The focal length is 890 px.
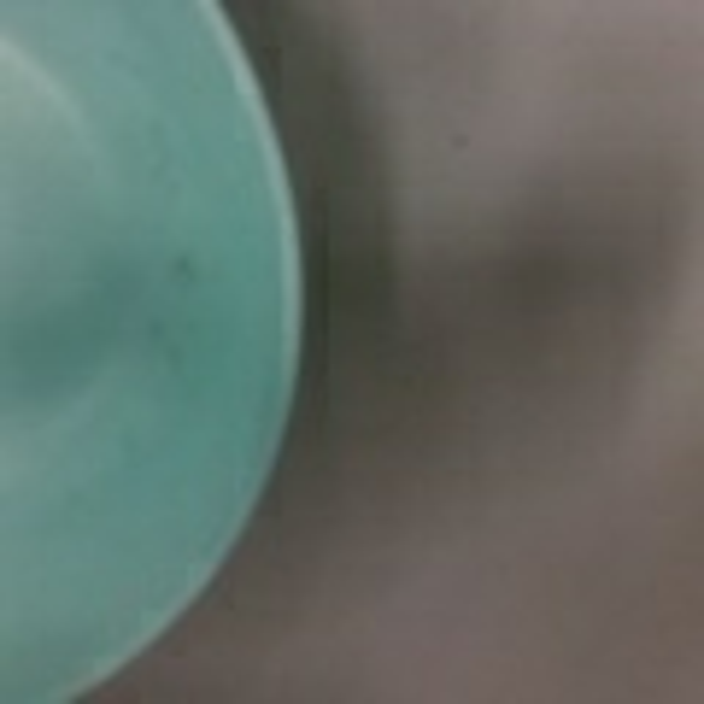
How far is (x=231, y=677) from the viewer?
17.0 cm

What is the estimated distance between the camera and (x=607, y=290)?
153 mm

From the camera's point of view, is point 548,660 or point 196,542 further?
point 548,660

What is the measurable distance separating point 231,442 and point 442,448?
0.05 metres

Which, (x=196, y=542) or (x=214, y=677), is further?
(x=214, y=677)

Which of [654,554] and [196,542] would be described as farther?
[654,554]

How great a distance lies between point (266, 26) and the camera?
142 millimetres

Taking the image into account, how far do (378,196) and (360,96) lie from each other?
0.02 m

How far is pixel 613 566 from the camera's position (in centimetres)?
16.6

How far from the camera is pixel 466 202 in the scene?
0.488 ft

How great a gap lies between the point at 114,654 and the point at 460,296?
78 millimetres

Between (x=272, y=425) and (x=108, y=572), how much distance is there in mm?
42

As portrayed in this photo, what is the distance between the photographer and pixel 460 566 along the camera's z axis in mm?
166

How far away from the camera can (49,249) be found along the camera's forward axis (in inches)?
5.66

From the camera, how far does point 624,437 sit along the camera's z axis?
15.9 centimetres

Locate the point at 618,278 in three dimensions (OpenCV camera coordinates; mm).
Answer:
(41, -17, 152)

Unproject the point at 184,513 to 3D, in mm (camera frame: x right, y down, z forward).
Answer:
(-28, 19, 127)

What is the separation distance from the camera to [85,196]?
141 mm

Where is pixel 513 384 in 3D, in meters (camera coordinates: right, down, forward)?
(0.023, 0.001, 0.157)

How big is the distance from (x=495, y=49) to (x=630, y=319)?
5.0cm

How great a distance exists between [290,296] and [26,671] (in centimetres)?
7.0
